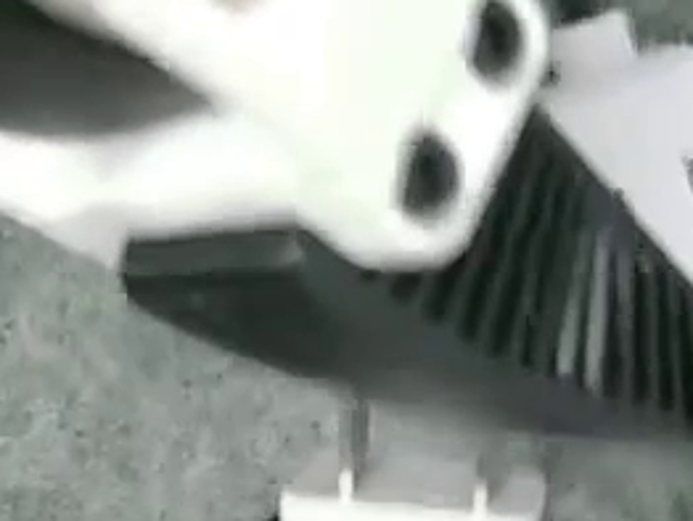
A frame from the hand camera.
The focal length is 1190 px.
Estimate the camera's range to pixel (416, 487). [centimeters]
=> It's roughly 11.8 centimeters from the lens.
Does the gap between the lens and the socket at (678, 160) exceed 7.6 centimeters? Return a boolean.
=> true
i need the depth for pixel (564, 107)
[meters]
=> It's roughly 0.171 meters from the lens.
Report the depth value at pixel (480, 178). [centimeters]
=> It's about 7.2 centimeters away.
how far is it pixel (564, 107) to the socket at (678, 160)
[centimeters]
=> Roughly 1.9 centimeters.
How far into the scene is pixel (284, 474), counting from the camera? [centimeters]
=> Close to 19.3 centimeters.
